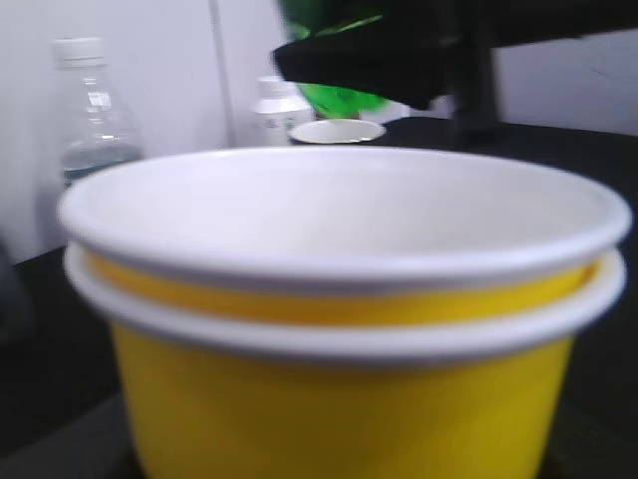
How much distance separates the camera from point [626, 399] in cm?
26.2 cm
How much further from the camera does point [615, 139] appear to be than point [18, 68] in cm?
37.8 cm
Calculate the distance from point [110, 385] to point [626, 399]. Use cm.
28.0 cm
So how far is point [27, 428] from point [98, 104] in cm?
23.8 cm
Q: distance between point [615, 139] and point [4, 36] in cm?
75.3 cm
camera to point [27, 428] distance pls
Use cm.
24.9 cm
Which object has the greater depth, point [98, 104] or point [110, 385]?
point [98, 104]
